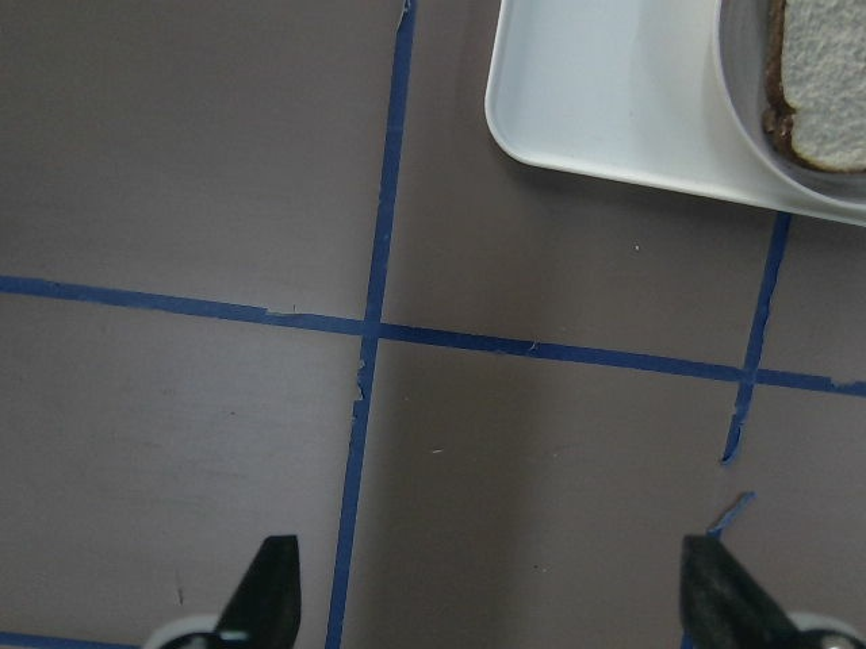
Prompt: Across and up/down, how far is the tray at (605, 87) from where the TCP is pointing?
Response: 3.3 inches right and 6.8 inches up in the gripper's frame.

Prompt: With depth held fixed, what translation aligns the gripper with the bread?
Response: You'd go 7.3 inches right and 7.1 inches up.

Prompt: would 22 inches of forward travel leave the gripper short of the tray
Answer yes or no.
Response: no

Prompt: If the hand keeps moving straight where it points, how far until the fingertips are level with the bread?
Response: Close to 7.5 inches.

